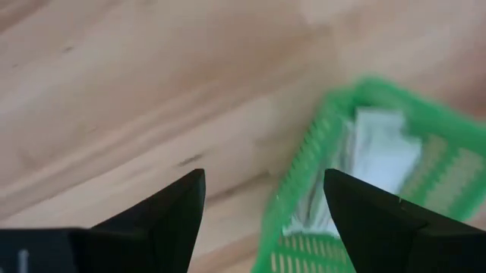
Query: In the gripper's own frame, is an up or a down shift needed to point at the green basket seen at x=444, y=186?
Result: Down.
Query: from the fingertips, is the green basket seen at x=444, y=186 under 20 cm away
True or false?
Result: True.
